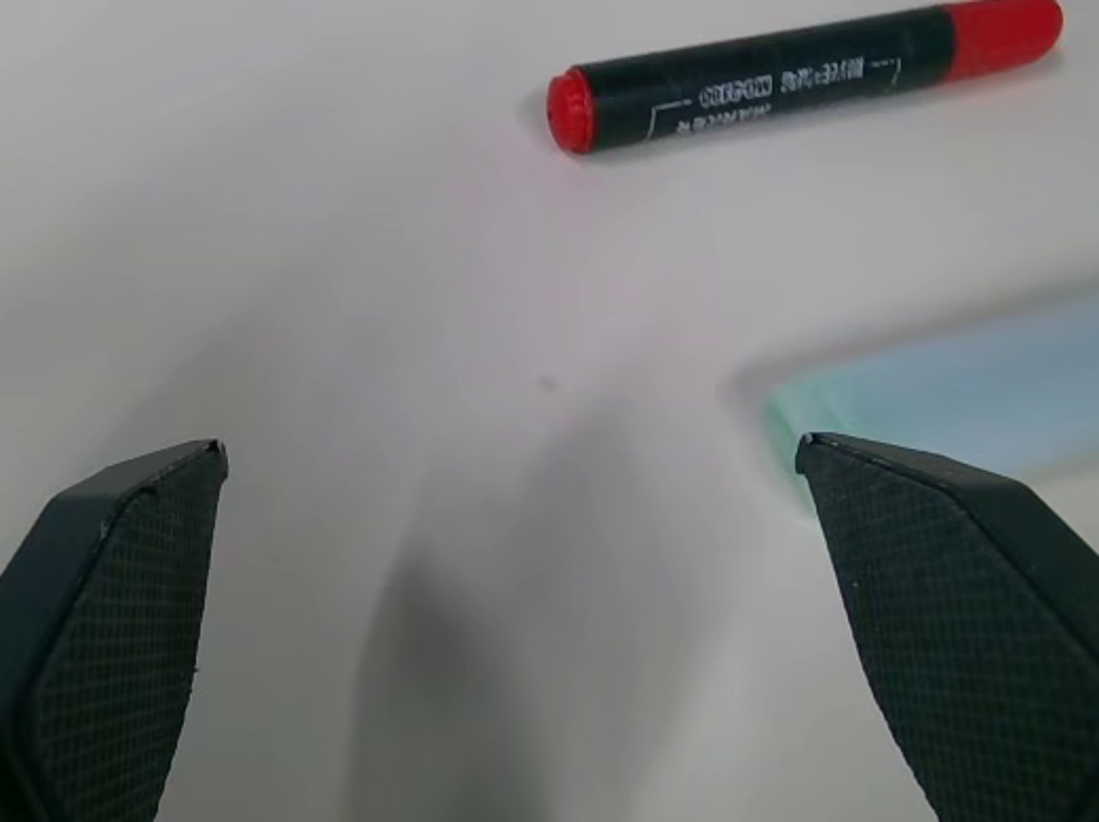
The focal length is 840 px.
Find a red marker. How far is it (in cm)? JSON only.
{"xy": [640, 100], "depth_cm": 18.1}
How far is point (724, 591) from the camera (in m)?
0.130
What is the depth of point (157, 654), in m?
0.077
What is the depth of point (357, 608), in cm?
12.9
